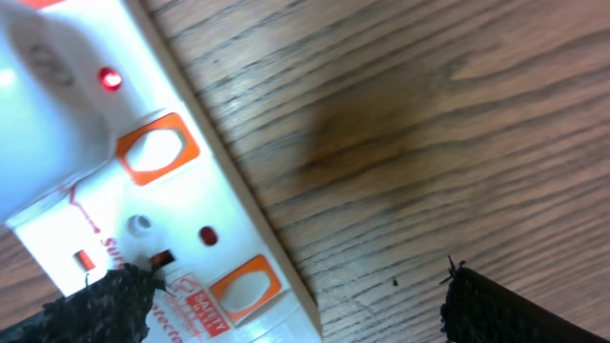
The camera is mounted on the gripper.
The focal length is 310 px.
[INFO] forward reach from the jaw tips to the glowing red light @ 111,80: 1.8 cm
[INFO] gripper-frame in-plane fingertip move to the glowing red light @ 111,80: 5.4 cm to the left and 5.8 cm up
